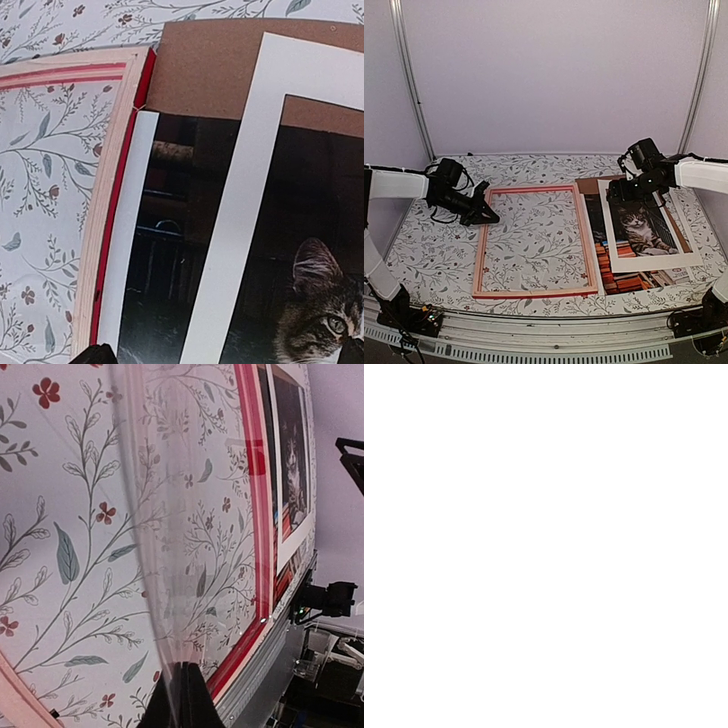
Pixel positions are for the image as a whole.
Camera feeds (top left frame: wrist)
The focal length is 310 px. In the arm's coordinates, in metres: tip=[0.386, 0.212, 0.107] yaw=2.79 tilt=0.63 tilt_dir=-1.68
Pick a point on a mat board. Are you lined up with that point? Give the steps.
Mat board: pixel (228, 216)
Going straight down, the gripper lands at: (250, 312)
Error right in the picture: about -0.012 m
Error up in the picture: about 0.062 m
Picture right, in the arm's axes = (cos(yaw), sin(yaw)) = (cos(2.79), sin(2.79)) = (-0.939, 0.344)
Picture up, in the arm's axes = (-sin(yaw), cos(yaw)) = (-0.344, -0.939)
Move = error right * picture right + error up * picture up = -0.012 * (-0.939, 0.344) + 0.062 * (-0.344, -0.939) = (-0.010, -0.062) m
New position = tip + move = (0.386, 0.212) + (-0.010, -0.062) = (0.376, 0.150) m
Length of the move = sqrt((-0.010)^2 + (-0.062)^2) = 0.063 m
Lined up (within 0.02 m)? 0.063 >= 0.02, so no
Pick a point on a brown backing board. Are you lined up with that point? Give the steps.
Brown backing board: pixel (201, 72)
Going straight down, the gripper lands at: (250, 312)
Error right in the picture: about -0.028 m
Error up in the picture: about 0.170 m
Picture right, in the arm's axes = (cos(yaw), sin(yaw)) = (cos(2.79), sin(2.79)) = (-0.939, 0.344)
Picture up, in the arm's axes = (-sin(yaw), cos(yaw)) = (-0.344, -0.939)
Move = error right * picture right + error up * picture up = -0.028 * (-0.939, 0.344) + 0.170 * (-0.344, -0.939) = (-0.032, -0.169) m
New position = tip + move = (0.386, 0.212) + (-0.032, -0.169) = (0.354, 0.043) m
Length of the move = sqrt((-0.032)^2 + (-0.169)^2) = 0.172 m
Lined up (within 0.02 m)? 0.172 >= 0.02, so no
